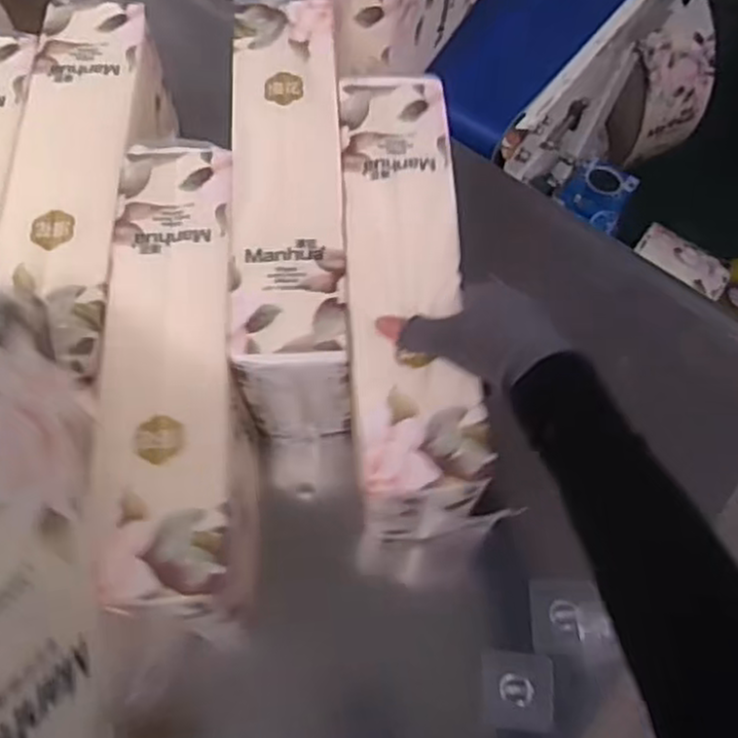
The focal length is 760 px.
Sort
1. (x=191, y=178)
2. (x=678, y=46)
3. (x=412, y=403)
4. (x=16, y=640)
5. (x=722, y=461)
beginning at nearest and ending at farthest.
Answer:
(x=16, y=640) < (x=412, y=403) < (x=191, y=178) < (x=722, y=461) < (x=678, y=46)

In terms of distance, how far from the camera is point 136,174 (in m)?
0.583

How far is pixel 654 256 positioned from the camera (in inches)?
52.84

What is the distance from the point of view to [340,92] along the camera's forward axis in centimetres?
61.8

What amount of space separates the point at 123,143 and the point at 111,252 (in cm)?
9.9

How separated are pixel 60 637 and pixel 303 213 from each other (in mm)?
331

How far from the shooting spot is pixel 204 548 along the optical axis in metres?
0.473

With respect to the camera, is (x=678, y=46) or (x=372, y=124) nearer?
(x=372, y=124)

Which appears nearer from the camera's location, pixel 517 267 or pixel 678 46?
pixel 517 267

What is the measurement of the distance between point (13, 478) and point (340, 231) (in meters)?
0.299

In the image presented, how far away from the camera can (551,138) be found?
877mm

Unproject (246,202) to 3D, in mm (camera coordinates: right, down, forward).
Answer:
(-93, -127, 575)

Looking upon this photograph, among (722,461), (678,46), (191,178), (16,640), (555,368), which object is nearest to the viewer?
(16,640)

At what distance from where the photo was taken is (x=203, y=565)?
0.469 m

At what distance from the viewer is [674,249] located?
1.349m

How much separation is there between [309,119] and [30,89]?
227 millimetres

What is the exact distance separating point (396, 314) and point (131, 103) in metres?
0.280

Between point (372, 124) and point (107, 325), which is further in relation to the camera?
point (372, 124)

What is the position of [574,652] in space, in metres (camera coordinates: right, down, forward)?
(0.164, 0.226, 0.603)

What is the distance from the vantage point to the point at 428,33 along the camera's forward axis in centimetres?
77.6

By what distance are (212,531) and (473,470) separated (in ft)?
0.568

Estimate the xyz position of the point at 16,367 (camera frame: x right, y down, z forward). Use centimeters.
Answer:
(-17.3, -0.1, 37.2)

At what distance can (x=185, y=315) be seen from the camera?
1.761 feet
